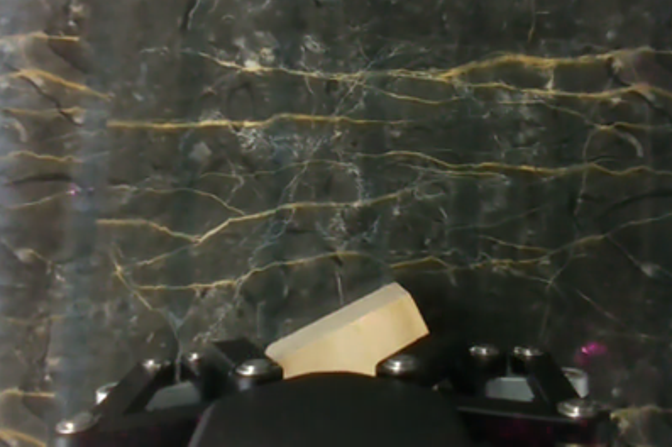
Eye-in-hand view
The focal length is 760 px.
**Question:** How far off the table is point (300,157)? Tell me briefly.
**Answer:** Relative to the table, the height of point (300,157) is 0 mm.

